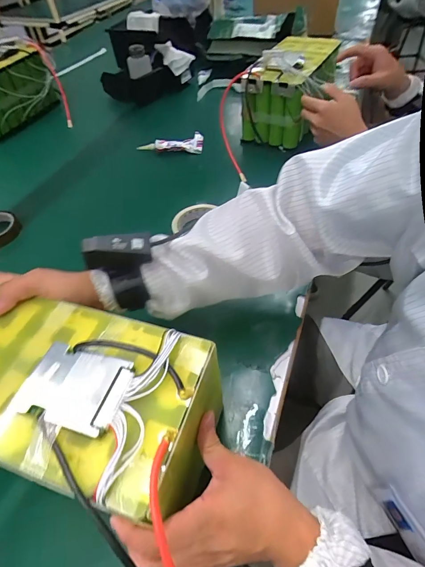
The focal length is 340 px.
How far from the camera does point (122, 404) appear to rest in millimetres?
264

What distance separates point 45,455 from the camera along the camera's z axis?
24.4 cm

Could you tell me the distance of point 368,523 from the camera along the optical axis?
441 millimetres

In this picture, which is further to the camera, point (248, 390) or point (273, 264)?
point (248, 390)

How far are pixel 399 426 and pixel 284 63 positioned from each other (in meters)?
0.694

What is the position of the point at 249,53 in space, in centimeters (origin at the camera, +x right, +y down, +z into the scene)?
(10.0, -61.9, 91.6)

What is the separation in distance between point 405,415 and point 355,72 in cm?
69.7

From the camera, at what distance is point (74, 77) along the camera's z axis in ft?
3.842

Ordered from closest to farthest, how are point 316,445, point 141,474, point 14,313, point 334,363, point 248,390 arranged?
point 141,474
point 14,313
point 248,390
point 316,445
point 334,363

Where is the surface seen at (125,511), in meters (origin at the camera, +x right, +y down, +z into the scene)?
(-0.057, 0.149, 0.222)

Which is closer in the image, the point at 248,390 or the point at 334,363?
the point at 248,390

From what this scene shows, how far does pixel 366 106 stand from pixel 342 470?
2.500ft

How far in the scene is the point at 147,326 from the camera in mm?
317

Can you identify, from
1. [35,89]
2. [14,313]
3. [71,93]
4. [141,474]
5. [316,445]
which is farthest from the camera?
[71,93]

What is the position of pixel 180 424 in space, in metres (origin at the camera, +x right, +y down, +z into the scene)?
(-0.024, 0.107, 0.259)

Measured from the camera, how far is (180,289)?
0.382 metres

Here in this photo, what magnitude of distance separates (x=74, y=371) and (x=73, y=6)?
2197 millimetres

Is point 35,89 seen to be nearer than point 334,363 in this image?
No

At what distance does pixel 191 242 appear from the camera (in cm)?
37.0

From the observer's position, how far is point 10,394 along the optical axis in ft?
0.934

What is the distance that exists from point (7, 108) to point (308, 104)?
2.389 feet

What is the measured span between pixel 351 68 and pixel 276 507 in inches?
31.06

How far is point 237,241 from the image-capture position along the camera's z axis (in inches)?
14.79
